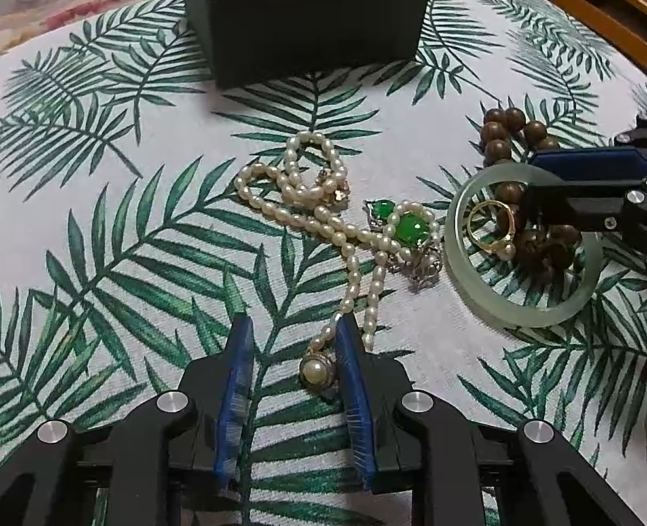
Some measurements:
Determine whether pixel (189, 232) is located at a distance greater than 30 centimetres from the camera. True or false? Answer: false
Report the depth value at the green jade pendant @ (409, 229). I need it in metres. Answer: The depth is 0.151 metres.
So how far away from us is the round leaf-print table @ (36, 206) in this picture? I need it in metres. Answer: Estimated at 0.149 metres.
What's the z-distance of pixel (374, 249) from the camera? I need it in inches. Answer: 6.0 inches from the camera.
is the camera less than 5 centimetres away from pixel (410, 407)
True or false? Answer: false
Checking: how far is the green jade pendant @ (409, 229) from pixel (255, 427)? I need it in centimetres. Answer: It's about 9.0 centimetres.
